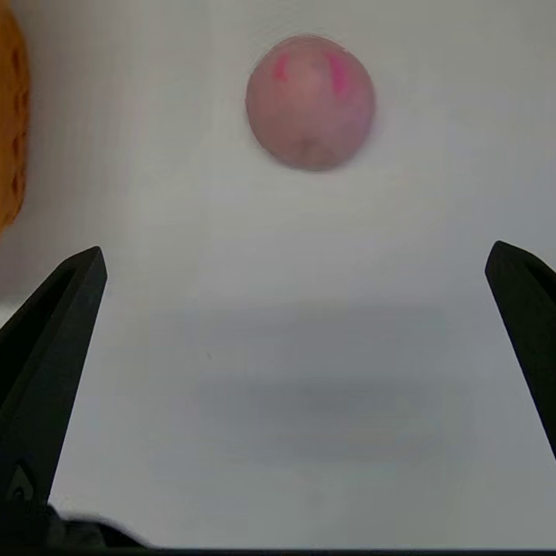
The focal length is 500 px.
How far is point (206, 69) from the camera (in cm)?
29.1
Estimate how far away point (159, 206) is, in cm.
29.7
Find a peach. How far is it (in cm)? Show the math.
Position in the image: (311, 100)
Endpoints: (259, 60), (361, 147)
Size in pixels = √((361 − 259)² + (147 − 60)²) = 134 px
Actual size ≈ 7.1 cm
Depth = focal length × actual size / size in pixels = 500 × 7.1 / 134 = 26.5 cm
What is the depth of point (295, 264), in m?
0.293
